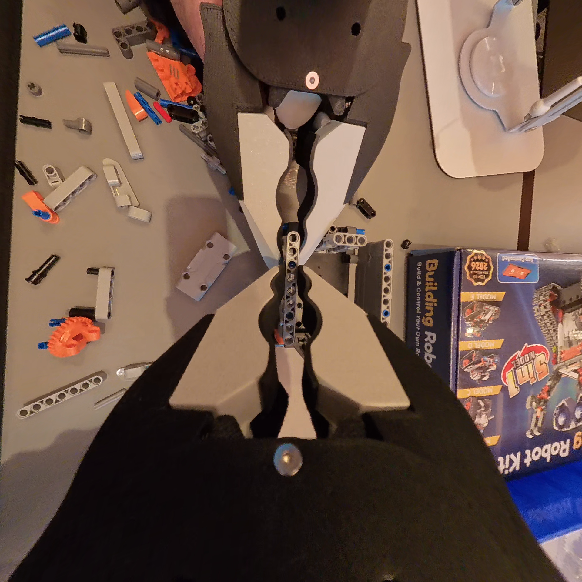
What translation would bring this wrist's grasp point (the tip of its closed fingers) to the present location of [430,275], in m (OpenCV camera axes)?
(0.131, 0.001, 0.078)

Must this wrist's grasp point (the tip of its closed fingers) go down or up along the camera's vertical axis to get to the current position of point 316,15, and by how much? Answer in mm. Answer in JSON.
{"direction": "up", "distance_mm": 91}

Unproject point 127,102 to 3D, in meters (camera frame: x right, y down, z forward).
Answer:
(-0.128, -0.148, 0.191)

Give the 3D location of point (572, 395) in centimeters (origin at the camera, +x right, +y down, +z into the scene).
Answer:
(29.1, 10.8, 25.2)

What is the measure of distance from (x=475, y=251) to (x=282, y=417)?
9.02 inches

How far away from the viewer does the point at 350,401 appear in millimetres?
64

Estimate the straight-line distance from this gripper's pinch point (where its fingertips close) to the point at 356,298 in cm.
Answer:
8.1

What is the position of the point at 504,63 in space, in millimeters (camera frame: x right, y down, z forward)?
(241, -257, 276)

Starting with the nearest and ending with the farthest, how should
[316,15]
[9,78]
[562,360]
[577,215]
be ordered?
[316,15] < [9,78] < [562,360] < [577,215]

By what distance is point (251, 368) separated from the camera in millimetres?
73

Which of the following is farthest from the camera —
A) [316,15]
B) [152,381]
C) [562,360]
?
[562,360]

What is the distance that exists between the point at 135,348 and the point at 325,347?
0.182 metres

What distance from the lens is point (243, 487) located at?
0.045m

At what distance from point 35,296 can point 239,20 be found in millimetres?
217

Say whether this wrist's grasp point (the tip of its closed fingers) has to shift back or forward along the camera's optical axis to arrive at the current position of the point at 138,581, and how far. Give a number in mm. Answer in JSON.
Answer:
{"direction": "back", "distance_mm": 116}

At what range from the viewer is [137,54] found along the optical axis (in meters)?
0.191

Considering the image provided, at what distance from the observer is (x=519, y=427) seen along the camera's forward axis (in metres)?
0.233

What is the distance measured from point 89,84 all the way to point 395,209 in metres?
0.281

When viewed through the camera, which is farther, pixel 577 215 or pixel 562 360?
pixel 577 215

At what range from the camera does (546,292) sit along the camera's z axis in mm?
235

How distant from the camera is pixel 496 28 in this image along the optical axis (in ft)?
0.905

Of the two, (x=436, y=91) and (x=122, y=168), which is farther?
(x=436, y=91)

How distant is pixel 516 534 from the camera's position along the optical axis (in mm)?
43

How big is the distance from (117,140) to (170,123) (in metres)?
0.043

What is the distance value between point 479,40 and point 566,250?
0.281 meters

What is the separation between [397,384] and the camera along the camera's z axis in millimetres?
69

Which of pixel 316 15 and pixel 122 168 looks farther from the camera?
pixel 122 168
